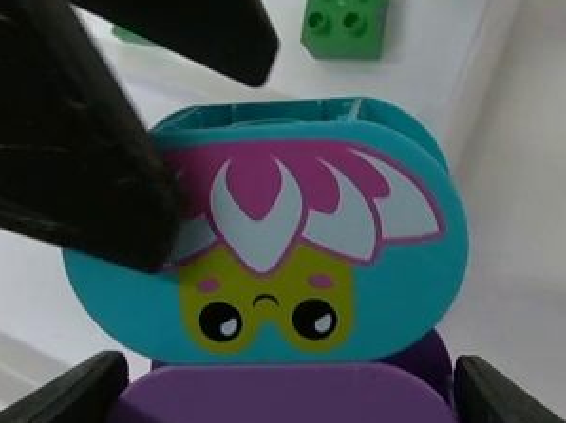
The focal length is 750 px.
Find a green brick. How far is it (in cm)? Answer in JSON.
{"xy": [348, 4], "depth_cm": 31.6}
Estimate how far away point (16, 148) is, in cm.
9.9
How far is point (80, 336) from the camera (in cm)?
36.4
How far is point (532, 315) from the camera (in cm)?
30.0
